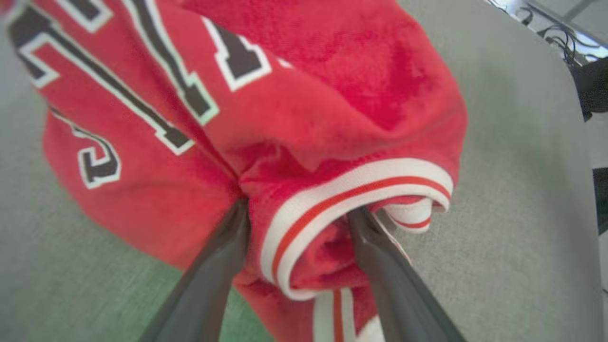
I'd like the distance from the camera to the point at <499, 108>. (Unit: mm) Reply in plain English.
The point at <499, 108> has a depth from the camera of 237 mm.
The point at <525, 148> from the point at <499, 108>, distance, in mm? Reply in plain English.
distance from the point at <525, 148> to the point at <499, 108> is roughly 49 mm
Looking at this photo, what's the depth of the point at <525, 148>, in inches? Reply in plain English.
From the viewpoint of this photo, the point at <525, 148> is 8.7 in away.
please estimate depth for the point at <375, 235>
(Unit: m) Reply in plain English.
From the viewpoint of this photo, the point at <375, 235> is 0.079 m away.
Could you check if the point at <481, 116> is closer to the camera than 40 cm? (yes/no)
Yes
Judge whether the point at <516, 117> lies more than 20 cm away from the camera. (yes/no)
Yes
